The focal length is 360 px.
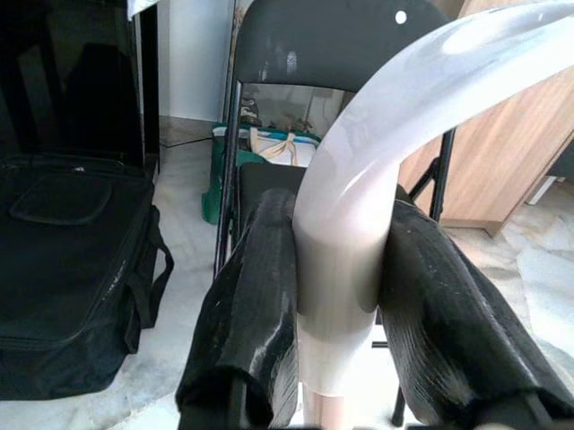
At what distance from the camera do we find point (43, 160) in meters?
0.881

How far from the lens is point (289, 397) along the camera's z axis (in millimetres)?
65

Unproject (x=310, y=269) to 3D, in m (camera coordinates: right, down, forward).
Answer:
(0.005, 0.012, 0.076)

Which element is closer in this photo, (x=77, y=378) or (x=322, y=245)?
(x=322, y=245)

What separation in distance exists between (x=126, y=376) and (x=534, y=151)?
1.305 meters

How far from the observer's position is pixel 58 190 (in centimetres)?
81.0

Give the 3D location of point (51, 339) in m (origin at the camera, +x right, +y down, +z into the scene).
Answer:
(-0.358, 0.194, 0.542)

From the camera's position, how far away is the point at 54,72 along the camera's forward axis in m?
0.831

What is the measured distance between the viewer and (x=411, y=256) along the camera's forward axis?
2.69 inches

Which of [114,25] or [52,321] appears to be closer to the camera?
[52,321]

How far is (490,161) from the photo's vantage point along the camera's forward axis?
1.151 metres

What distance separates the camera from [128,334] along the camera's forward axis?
729mm

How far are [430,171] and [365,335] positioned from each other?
707mm

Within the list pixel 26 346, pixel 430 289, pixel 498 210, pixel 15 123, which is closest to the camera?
pixel 430 289

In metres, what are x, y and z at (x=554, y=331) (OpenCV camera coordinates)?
(0.794, 0.361, 1.079)

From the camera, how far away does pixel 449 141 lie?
2.285ft

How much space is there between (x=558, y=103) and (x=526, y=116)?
0.290 ft

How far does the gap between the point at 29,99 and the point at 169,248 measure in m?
0.493

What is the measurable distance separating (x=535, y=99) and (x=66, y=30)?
47.72 inches

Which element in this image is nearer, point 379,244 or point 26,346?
point 379,244

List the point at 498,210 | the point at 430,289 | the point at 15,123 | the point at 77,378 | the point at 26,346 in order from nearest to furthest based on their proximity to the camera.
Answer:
the point at 430,289 < the point at 26,346 < the point at 77,378 < the point at 15,123 < the point at 498,210

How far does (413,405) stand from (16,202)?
35.98 inches

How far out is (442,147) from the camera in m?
0.709
